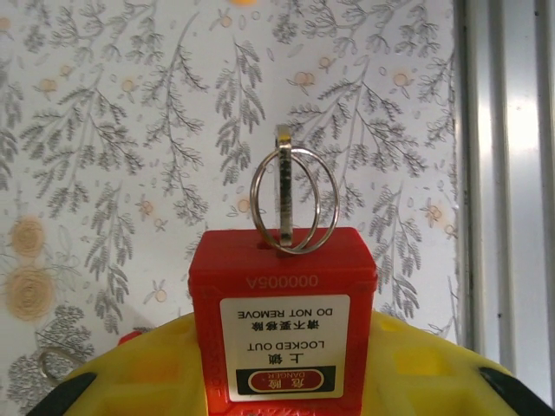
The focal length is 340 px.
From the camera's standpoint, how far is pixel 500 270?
8.59 inches

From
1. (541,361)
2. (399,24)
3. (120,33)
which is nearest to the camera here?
(541,361)

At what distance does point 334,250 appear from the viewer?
0.239 feet

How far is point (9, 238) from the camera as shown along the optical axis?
257 mm

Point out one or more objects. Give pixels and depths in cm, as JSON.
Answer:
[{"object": "key", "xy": [284, 185], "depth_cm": 6.8}, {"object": "metal rail", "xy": [507, 173], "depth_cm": 22.3}, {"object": "red padlock", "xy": [282, 299], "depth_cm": 6.8}]

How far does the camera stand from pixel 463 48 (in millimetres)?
233

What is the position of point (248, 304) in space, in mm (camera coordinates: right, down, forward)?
(-6, 19, 68)

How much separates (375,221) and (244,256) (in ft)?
0.571

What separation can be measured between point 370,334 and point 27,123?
30.4 centimetres

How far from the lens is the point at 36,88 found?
10.44 inches

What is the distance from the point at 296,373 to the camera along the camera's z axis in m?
0.074

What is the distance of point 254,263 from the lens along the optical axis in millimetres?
69

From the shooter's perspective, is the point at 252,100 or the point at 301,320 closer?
the point at 301,320

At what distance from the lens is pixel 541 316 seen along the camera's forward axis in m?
0.214

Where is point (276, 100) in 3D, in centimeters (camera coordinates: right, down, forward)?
(-0.3, -7.8, 24.4)

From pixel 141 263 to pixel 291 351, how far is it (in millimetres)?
201

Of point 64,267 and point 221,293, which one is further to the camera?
point 64,267

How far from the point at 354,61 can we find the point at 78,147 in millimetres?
216
